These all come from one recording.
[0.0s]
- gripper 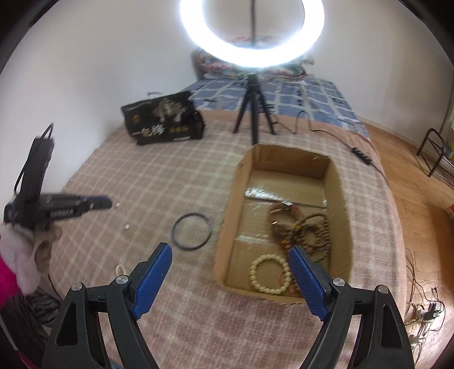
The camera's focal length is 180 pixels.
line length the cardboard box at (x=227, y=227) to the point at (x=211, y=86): 974 millimetres.
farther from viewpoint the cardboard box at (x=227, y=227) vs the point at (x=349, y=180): The point at (x=349, y=180).
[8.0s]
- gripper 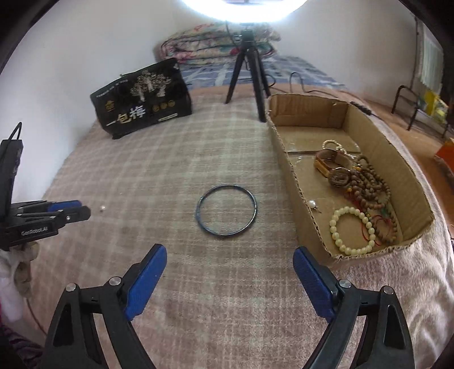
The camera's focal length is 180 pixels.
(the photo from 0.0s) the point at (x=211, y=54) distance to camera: 260 millimetres.
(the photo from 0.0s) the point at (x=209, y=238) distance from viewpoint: 282 millimetres.
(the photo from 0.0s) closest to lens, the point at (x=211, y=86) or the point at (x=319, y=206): The point at (x=319, y=206).
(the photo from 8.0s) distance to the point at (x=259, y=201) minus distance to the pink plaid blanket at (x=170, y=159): -70 millimetres.
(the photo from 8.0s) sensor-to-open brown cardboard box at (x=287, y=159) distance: 152 millimetres.
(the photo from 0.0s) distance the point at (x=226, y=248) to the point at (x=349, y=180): 321 millimetres.
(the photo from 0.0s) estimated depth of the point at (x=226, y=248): 234 millimetres.
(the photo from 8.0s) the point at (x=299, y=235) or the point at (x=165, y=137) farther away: The point at (x=165, y=137).
